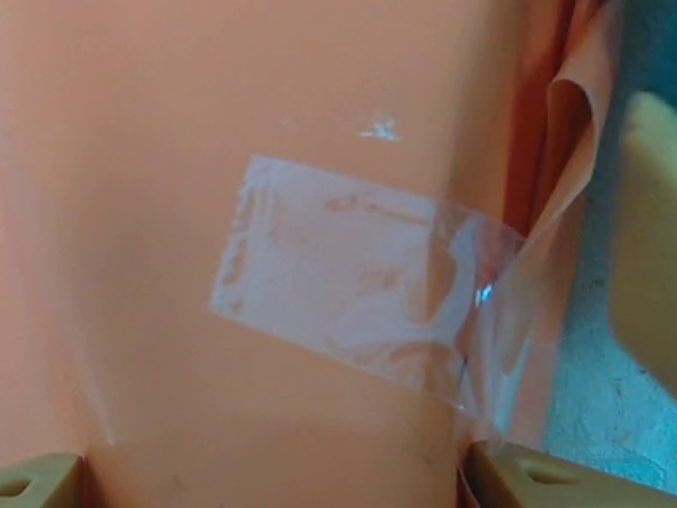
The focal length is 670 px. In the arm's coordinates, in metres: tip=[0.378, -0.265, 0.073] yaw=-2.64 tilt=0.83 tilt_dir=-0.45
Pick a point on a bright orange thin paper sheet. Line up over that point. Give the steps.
Bright orange thin paper sheet: at (240, 47)
Going straight down, the gripper lands at: (272, 476)
Error right in the image ≈ 0.007 m (measured parallel to the ground, though from here the point appears left of the landing spot)
Error up in the image ≈ 0.054 m
Image right, in the arm's axes = (cos(yaw), sin(yaw)) = (cos(-2.64), sin(-2.64)) = (-0.877, -0.481)
Image up, in the arm's axes = (-sin(yaw), cos(yaw)) = (0.481, -0.877)
Move = error right × image right + error up × image up = 0.007 × (-0.877, -0.481) + 0.054 × (0.481, -0.877) = (0.020, -0.051) m
Goal = tip + move = (0.378, -0.265) + (0.020, -0.051) = (0.398, -0.316) m
Distance to move = √(0.020² + (-0.051)²) = 0.055 m
Already lined up (within 0.02 m)? 0.055 ≥ 0.02, so no
